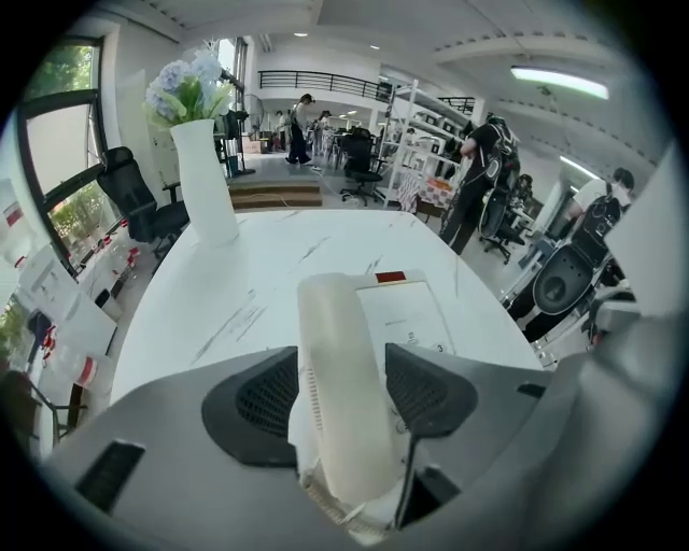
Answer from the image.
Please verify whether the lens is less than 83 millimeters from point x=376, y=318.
Nope

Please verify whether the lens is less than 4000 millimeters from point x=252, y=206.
Yep

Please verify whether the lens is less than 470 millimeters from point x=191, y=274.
Yep

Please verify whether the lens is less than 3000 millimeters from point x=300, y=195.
Yep

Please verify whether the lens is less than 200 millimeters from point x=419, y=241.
Nope

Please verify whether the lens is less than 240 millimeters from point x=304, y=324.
Yep

